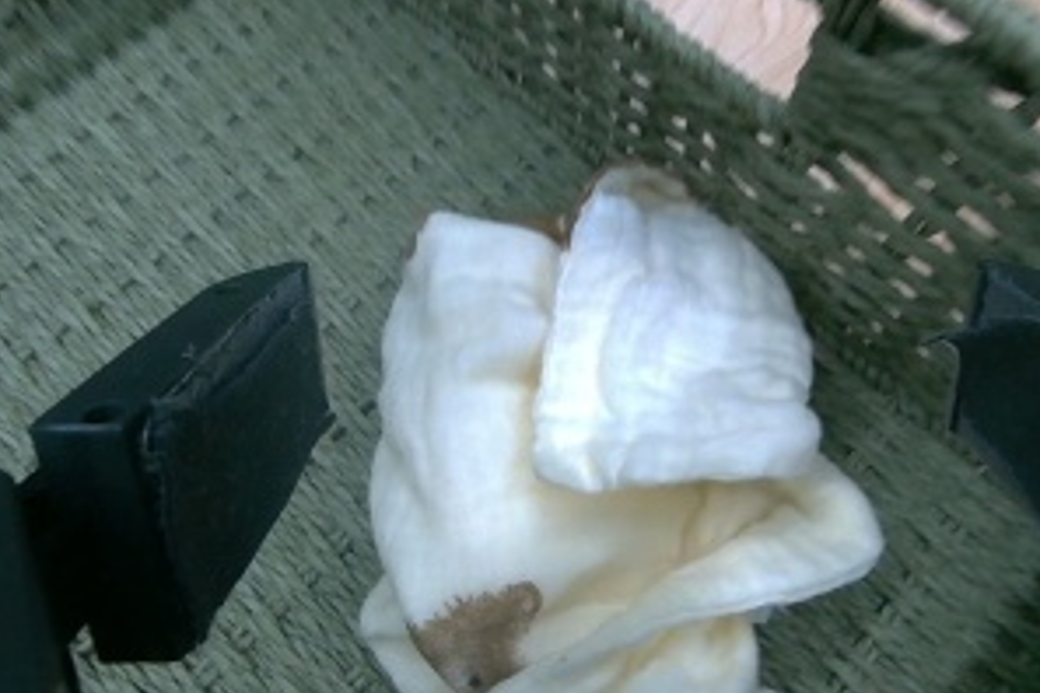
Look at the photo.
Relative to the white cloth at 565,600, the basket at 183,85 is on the left in the image.
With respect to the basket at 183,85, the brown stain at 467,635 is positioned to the right in the frame.
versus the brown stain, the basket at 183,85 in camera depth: farther
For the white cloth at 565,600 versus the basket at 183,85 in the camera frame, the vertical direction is down.
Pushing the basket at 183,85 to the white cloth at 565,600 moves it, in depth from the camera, closer
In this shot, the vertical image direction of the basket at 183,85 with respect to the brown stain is up.
